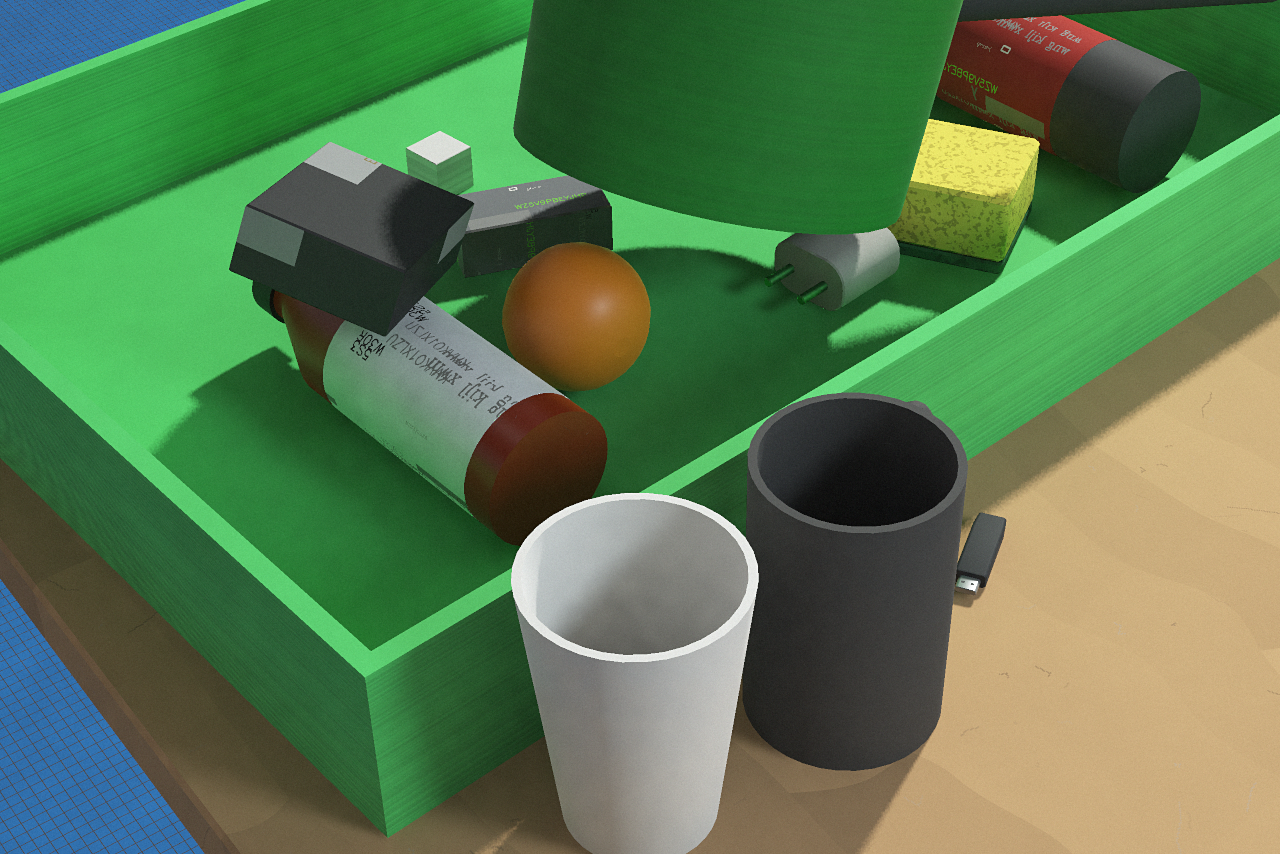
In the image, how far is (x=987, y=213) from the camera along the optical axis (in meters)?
0.896

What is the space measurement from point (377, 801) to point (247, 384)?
0.823ft

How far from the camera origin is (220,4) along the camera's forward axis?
3118mm

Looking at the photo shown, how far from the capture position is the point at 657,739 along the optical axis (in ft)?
2.025

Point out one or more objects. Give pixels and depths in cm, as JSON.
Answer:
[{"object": "cup", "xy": [646, 709], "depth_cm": 60.6}, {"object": "box", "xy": [351, 237], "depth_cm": 77.5}]

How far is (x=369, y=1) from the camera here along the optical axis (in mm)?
1014

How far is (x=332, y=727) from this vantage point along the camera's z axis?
66.9 cm

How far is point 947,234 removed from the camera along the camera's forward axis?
0.910 meters

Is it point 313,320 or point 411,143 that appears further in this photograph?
point 411,143

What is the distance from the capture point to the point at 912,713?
0.686m

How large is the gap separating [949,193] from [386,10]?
1.011 feet

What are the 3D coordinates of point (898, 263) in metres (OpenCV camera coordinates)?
(0.113, -0.072, 0.902)

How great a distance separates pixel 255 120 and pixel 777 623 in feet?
1.506

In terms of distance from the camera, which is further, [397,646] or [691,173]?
[691,173]

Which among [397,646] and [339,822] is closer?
[397,646]

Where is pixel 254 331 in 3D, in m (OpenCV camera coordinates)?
(-0.166, -0.041, 0.889)

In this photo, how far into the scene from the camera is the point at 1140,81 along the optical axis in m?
0.929

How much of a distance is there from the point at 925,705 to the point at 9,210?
0.489 meters
